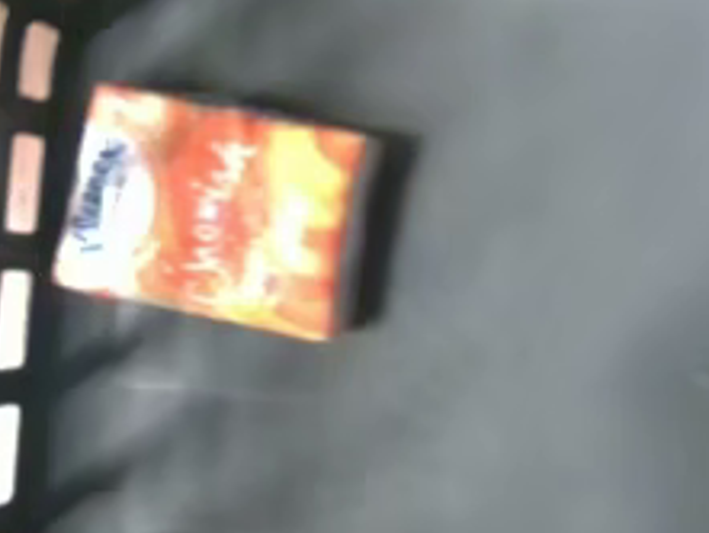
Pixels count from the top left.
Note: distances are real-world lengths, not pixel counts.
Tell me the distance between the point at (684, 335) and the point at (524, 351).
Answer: 4.1 cm
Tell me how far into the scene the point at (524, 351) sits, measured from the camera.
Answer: 27.3 cm
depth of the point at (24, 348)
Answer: 27.7 cm
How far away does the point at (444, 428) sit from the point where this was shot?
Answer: 27.6 cm
